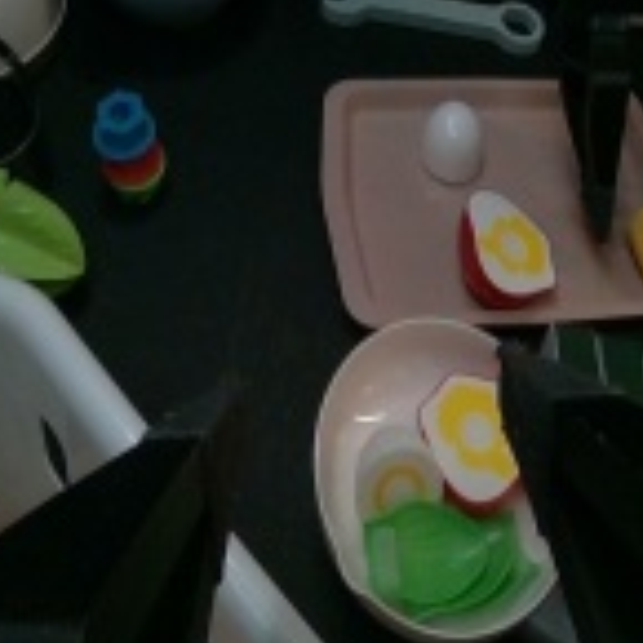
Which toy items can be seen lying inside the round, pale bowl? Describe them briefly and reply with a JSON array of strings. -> ["red and white piece with a yellow flower shape", "whitish piece with a yellow ring", "green leaf-like pieces"]
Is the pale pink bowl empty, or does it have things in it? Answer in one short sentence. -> The pale pink bowl has things in it.
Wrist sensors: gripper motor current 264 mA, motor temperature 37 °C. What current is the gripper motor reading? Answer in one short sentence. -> The gripper motor current is 264 mA.
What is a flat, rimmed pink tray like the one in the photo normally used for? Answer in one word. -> Serving
Between point [485, 450] and point [152, 286], what's closest to the camera? -> point [485, 450]
camera to point [405, 68] distance pls
In cm, please. -> about 46.6 cm
Let me know the depth of the white egg at [454, 139]. In cm, please. -> about 41.3 cm
Range to the wrench at [436, 15]? In cm, please. -> about 48.1 cm
